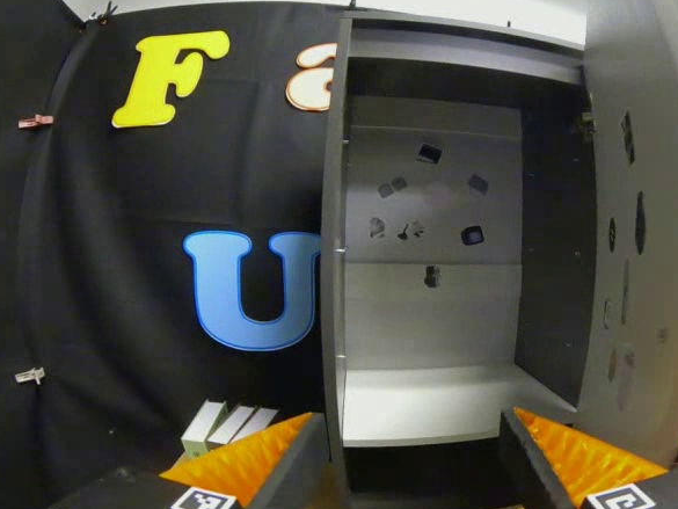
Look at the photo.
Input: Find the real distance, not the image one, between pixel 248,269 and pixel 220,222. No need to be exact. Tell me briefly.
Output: The real-world distance between pixel 248,269 and pixel 220,222 is approximately 142 mm.
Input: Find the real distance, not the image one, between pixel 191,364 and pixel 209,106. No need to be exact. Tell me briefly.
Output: The real-world distance between pixel 191,364 and pixel 209,106 is approximately 722 mm.
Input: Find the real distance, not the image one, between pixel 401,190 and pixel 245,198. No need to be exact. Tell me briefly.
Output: The real-world distance between pixel 401,190 and pixel 245,198 is approximately 371 mm.
